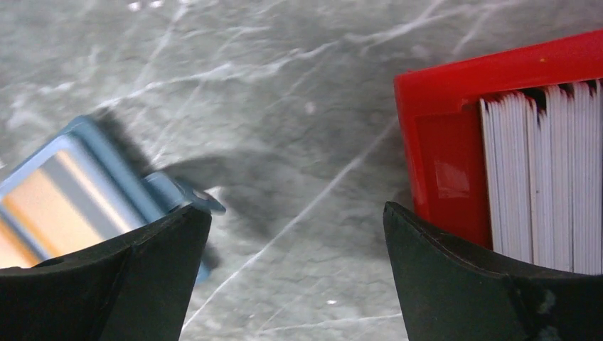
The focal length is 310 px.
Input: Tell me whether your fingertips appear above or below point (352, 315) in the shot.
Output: above
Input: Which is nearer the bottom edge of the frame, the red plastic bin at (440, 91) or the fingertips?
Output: the fingertips
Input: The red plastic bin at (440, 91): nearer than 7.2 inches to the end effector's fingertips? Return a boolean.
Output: true
